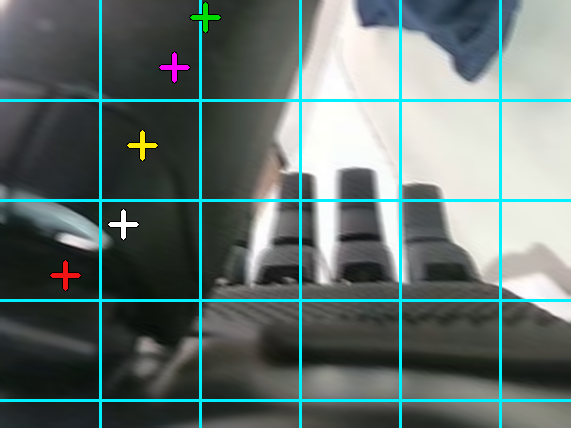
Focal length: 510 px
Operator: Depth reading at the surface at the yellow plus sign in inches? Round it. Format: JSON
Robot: {"estimate_in": 2}
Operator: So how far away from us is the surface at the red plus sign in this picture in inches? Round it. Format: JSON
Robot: {"estimate_in": 2}
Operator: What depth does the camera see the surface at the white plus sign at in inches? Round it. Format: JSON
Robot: {"estimate_in": 2}
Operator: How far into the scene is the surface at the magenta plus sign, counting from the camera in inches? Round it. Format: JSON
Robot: {"estimate_in": 2}
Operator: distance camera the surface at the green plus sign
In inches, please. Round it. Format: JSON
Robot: {"estimate_in": 2}
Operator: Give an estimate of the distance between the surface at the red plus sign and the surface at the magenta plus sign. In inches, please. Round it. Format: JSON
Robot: {"estimate_in": 1}
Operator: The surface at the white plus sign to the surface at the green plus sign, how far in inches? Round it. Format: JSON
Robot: {"estimate_in": 1}
